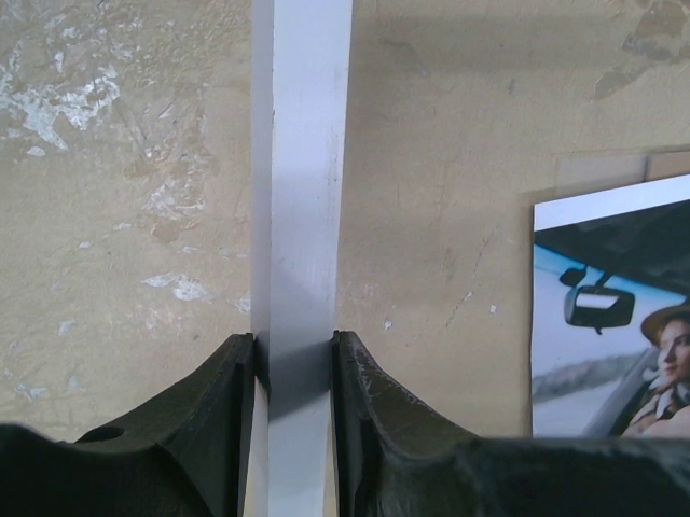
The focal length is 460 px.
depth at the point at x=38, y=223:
24 cm.
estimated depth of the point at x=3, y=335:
25 cm.
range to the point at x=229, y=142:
24 cm.
